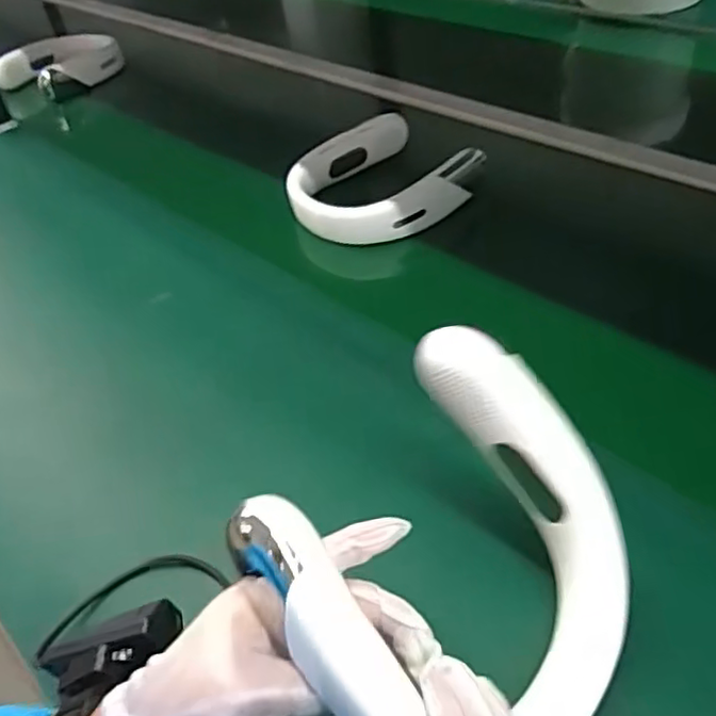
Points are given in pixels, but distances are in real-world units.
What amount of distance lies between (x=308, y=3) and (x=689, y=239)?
1015 millimetres

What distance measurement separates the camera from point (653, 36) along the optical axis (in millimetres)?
1169

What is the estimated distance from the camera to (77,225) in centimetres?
90.0

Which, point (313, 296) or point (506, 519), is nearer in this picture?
point (506, 519)

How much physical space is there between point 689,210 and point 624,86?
13.75 inches

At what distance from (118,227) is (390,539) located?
2.192ft

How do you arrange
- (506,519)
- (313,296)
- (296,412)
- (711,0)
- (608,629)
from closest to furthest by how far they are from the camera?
(608,629), (506,519), (296,412), (313,296), (711,0)

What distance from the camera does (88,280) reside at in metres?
0.788

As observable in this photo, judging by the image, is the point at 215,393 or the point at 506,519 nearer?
the point at 506,519

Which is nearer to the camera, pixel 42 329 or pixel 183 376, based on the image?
pixel 183 376

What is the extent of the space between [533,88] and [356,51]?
42.3 cm

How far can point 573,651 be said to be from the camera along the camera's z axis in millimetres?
366

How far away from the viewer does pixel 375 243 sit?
2.521ft

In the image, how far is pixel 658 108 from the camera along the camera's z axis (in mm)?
1352

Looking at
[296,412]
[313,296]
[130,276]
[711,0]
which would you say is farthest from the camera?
[711,0]

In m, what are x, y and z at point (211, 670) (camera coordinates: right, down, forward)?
(-0.062, 0.133, 0.278)

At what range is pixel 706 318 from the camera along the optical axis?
151.8cm

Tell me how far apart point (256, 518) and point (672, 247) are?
4.988 feet

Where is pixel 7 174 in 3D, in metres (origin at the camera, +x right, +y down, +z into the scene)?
(-0.533, -0.275, 1.060)

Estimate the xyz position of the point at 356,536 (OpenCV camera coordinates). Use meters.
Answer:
(-0.001, 0.092, 0.338)

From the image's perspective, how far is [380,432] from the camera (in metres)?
0.558

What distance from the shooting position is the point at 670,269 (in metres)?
1.558

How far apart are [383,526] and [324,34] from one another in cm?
152.0
